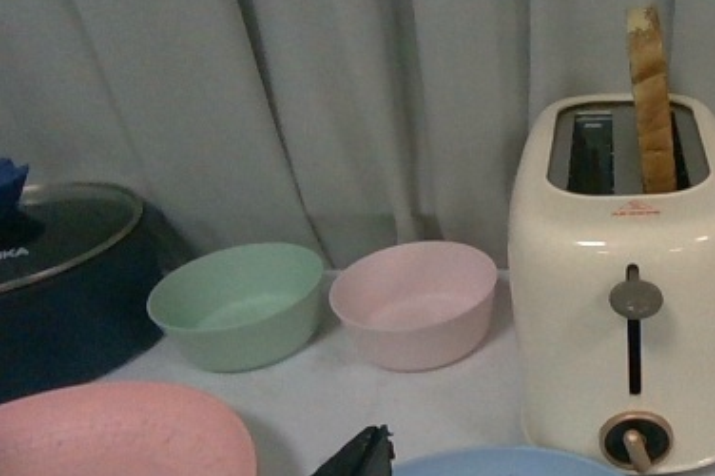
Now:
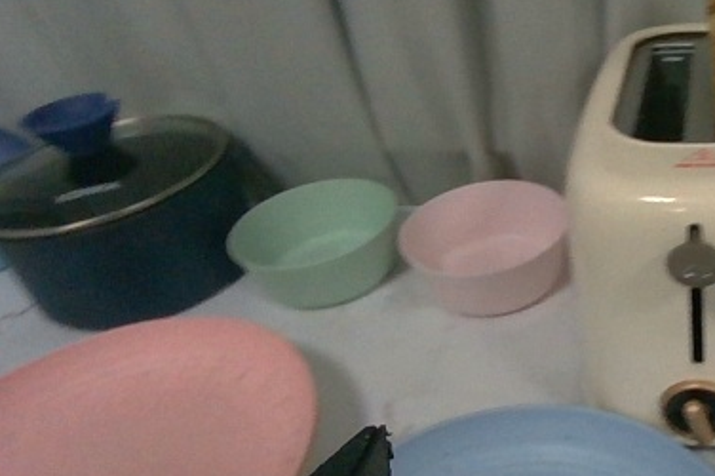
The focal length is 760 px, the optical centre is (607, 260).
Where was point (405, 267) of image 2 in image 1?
[332, 328]
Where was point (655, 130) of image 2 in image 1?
[583, 186]
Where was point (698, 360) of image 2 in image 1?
[635, 392]
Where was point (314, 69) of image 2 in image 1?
[240, 135]
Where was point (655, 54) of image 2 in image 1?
[577, 120]
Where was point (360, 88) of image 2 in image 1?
[285, 154]
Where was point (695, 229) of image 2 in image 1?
[633, 268]
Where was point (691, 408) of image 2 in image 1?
[630, 437]
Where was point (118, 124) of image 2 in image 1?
[25, 190]
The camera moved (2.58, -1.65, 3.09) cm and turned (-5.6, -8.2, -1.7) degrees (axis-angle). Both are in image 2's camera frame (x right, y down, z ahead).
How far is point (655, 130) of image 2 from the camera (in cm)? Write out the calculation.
Match in image 1: (583, 186)
Lens distortion: small
Corrected for the turn = (583, 186) rotated by (5.6, 8.2, 1.7) degrees = (696, 110)
Parallax in x = 696 − 655 = 41 px
Pixels from centre = 696 − 607 = 89 px
Depth = (focal length × move right − pixels from centre × move ahead) ÷ parallax = (760 × 2.58 − 89 × 3.09) ÷ 41 = (1960.8 − 275.01) ÷ 41 = 1685.79 ÷ 41 = 41.1 cm
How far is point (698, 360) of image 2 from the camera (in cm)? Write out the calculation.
Match in image 1: (635, 392)
Lens distortion: small
Corrected for the turn = (635, 392) rotated by (5.6, 8.2, 1.7) degrees = (741, 320)
Parallax in x = 741 − 698 = 43 px
Pixels from centre = 741 − 607 = 134 px
Depth = (focal length × move right − pixels from centre × move ahead) ÷ parallax = (760 × 2.58 − 134 × 3.09) ÷ 43 = (1960.8 − 414.06) ÷ 43 = 1546.74 ÷ 43 = 36.0 cm
